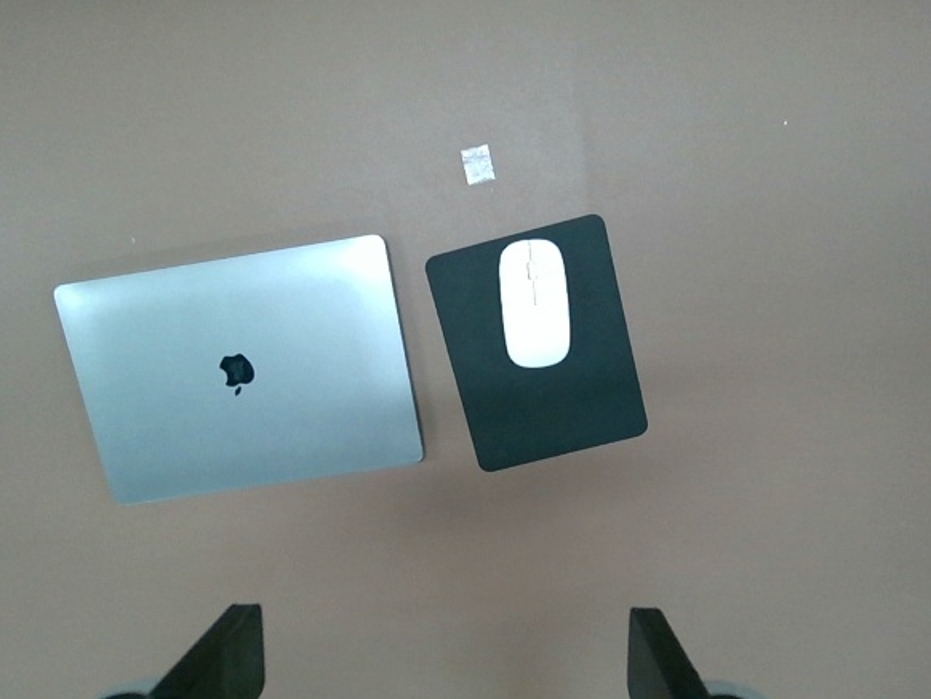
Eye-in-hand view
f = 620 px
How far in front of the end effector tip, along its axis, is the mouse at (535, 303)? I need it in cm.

The mouse at (535, 303) lies ahead of the gripper tips, along the gripper axis, by 40.2 cm.

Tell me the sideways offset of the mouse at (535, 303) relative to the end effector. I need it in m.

Relative to the jaws, the side-to-side position of the mouse at (535, 303) is 0.053 m to the right.

